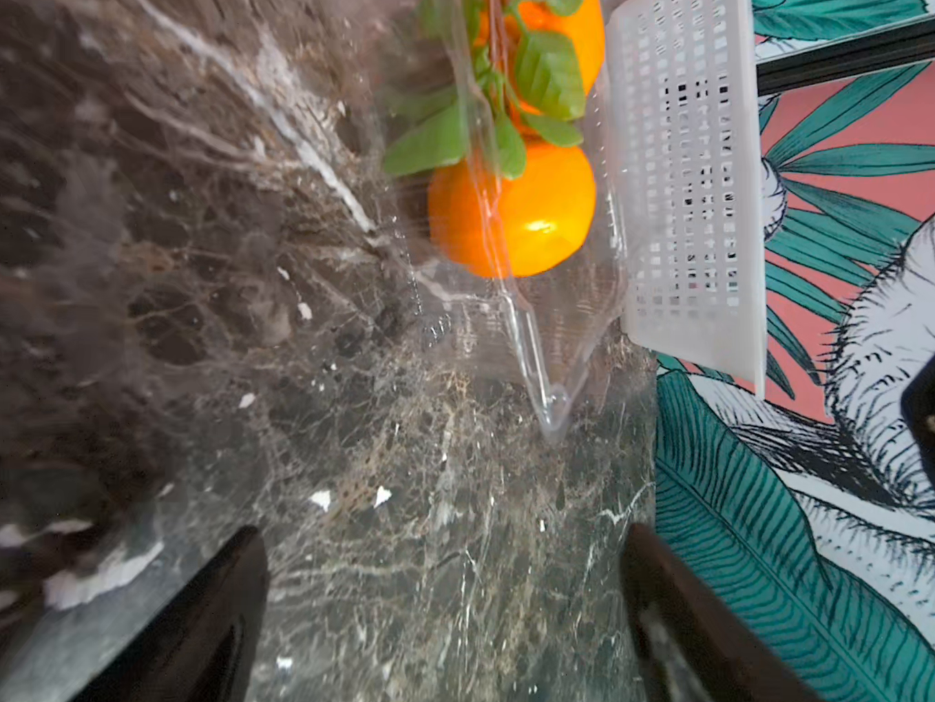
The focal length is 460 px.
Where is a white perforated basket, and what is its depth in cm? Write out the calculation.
Location: (682, 29)
Endpoints: (615, 156), (759, 148)
Span in pixels = √((759 − 615)² + (156 − 148)²) = 144 px
Physical span ≈ 11.0 cm
Depth = focal length × physical span / span in pixels = 460 × 11.0 / 144 = 35.1 cm
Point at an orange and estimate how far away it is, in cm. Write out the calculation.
Location: (549, 199)
Endpoints: (431, 237), (595, 190)
Span in pixels = √((595 − 431)² + (237 − 190)²) = 171 px
Physical span ≈ 6.0 cm
Depth = focal length × physical span / span in pixels = 460 × 6.0 / 171 = 16.1 cm
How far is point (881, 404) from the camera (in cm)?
49.0
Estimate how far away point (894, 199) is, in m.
0.525
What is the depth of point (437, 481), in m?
0.192
